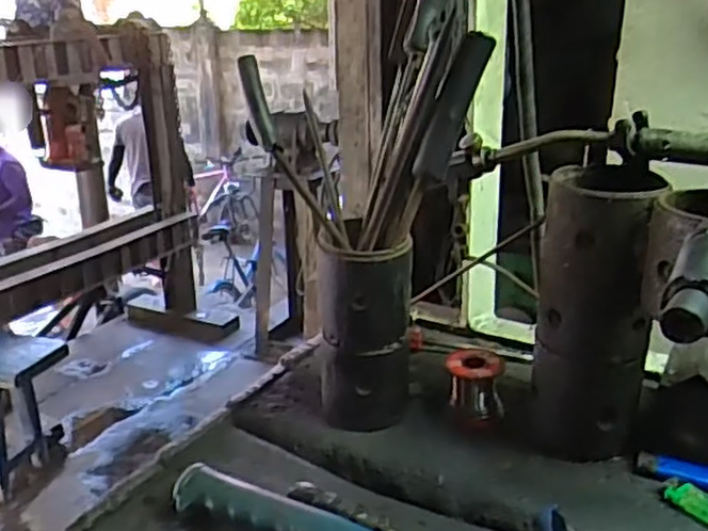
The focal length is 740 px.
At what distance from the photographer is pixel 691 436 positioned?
0.605m

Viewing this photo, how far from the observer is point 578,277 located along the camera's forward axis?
1.887 ft

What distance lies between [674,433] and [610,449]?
53 millimetres

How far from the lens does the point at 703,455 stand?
602mm

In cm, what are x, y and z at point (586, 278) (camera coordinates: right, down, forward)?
(18.0, 1.0, 57.0)

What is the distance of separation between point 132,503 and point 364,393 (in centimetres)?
21.0

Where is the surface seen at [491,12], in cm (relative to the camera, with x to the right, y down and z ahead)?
(12.8, -23.7, 69.2)

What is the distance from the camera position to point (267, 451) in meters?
0.654

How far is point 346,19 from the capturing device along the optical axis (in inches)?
89.25

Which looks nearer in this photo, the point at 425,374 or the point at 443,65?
the point at 443,65

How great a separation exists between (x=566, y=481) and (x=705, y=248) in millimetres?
278

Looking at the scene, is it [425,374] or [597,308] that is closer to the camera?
[597,308]

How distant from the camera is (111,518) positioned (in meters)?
0.571

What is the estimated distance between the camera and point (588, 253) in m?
0.561

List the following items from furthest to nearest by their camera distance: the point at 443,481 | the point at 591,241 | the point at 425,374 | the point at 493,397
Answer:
the point at 425,374, the point at 493,397, the point at 443,481, the point at 591,241

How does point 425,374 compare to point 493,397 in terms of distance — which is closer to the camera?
point 493,397

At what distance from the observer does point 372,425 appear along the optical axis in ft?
2.179

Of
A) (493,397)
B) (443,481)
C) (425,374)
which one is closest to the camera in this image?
(443,481)

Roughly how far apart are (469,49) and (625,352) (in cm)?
27.2

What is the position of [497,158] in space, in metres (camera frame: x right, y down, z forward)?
(0.132, -0.099, 0.681)

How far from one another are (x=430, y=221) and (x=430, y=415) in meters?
0.223

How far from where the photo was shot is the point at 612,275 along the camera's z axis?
0.566 meters

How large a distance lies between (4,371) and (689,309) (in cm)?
231.4
